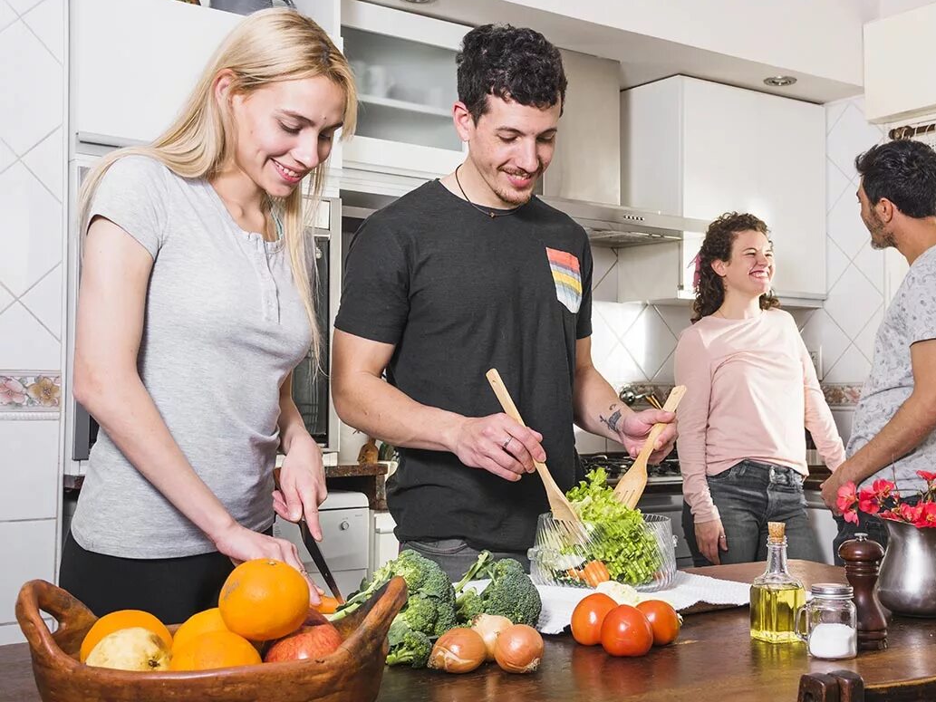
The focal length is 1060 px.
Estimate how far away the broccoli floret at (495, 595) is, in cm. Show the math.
Edge pixels: (455, 595), (540, 596)
Real size ~ 9.6 cm
Size in the image = sqrt((540 - 455)**2 + (596 - 595)**2) = 85 px
Depth = focal length * real size / size in the image = 1060 * 9.6 / 85 = 119.7 cm
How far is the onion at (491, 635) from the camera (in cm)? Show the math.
Edge pixels: (509, 619), (486, 658)
Real size ~ 4.8 cm
Size in the image = sqrt((509 - 486)**2 + (658 - 619)**2) = 45 px
Depth = focal length * real size / size in the image = 1060 * 4.8 / 45 = 113.1 cm
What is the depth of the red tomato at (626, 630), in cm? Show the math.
Edge pixels: (600, 631), (652, 631)
Real size ~ 5.7 cm
Size in the image = 652 - 600 = 52 px
Depth = focal length * real size / size in the image = 1060 * 5.7 / 52 = 116.2 cm
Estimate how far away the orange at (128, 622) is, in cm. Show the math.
Edge pixels: (80, 648), (171, 635)
Real size ~ 7.5 cm
Size in the image = sqrt((171 - 80)**2 + (648 - 635)**2) = 92 px
Depth = focal length * real size / size in the image = 1060 * 7.5 / 92 = 86.4 cm
